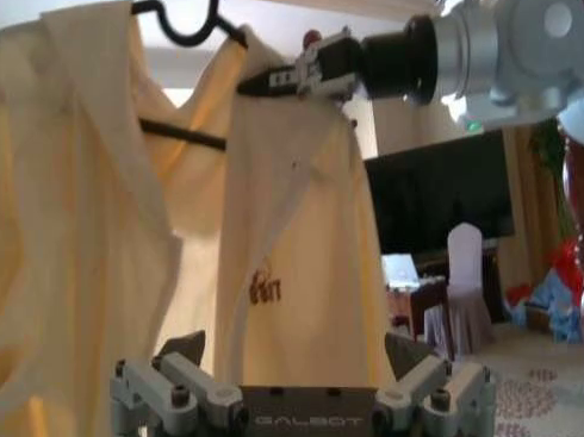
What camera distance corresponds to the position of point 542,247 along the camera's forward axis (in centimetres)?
479.3

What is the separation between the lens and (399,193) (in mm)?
4674

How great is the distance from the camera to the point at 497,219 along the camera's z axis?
14.573 feet

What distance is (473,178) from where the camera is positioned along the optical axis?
4.483 meters

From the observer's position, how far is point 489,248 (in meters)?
4.492

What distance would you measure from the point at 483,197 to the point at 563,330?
1.268 m

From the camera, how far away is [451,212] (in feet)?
14.879

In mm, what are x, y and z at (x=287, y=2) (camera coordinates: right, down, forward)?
(-34, -1292, 3079)

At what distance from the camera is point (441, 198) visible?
455.6cm

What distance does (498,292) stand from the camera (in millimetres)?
4625

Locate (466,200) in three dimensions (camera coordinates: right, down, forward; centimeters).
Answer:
(199.4, -15.6, 450.1)

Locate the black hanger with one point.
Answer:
(194, 38)
